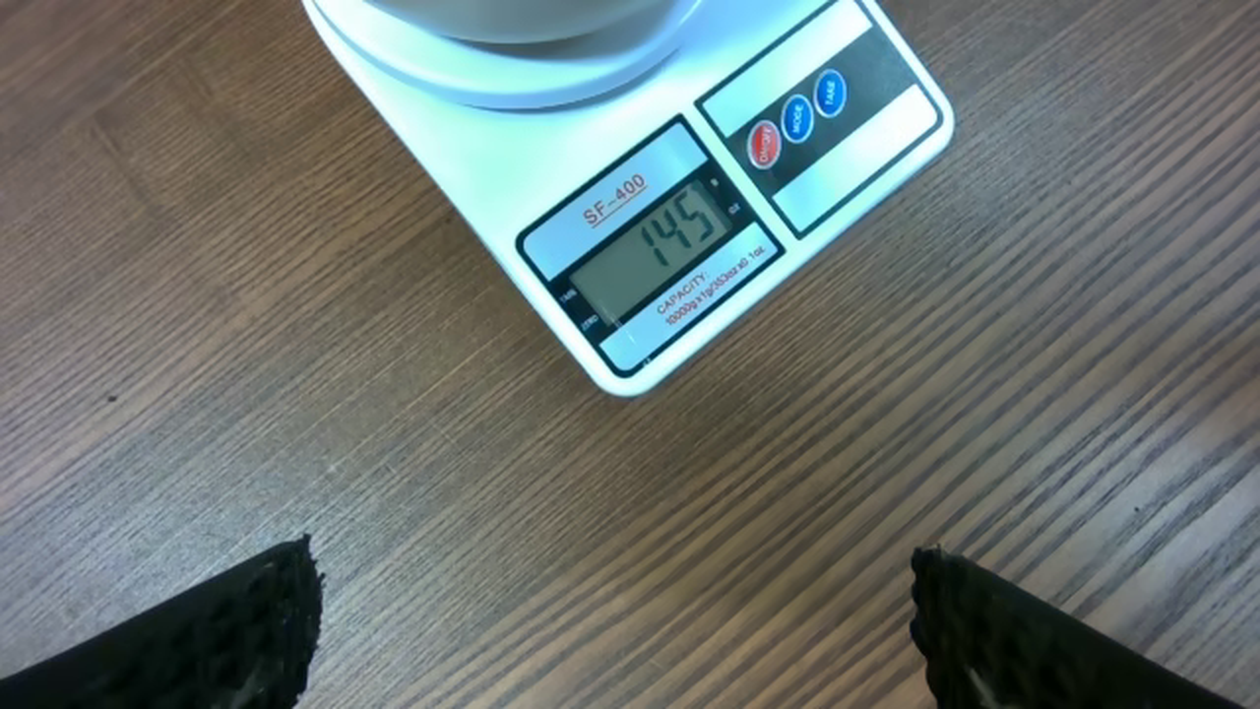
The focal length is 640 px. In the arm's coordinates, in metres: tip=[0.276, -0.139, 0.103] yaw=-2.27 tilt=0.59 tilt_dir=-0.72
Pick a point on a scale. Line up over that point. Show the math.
Scale: at (654, 154)
Spot straight below the gripper: (624, 505)
Offset right in the image ≈ 0.007 m
Offset up in the image ≈ 0.109 m
Image right, in the arm's axes = (cos(yaw), sin(yaw)) = (cos(-2.27), sin(-2.27)) = (-0.644, -0.765)
Image up, in the arm's axes = (-sin(yaw), cos(yaw)) = (0.765, -0.644)
Move = offset right · image right + offset up · image up = 0.007 · (-0.644, -0.765) + 0.109 · (0.765, -0.644) = (0.079, -0.076) m
Target = tip + move = (0.276, -0.139) + (0.079, -0.076) = (0.355, -0.215) m
Distance to move = √(0.079² + (-0.076)²) = 0.110 m
Already lined up (within 0.02 m)? 0.110 ≥ 0.02, so no
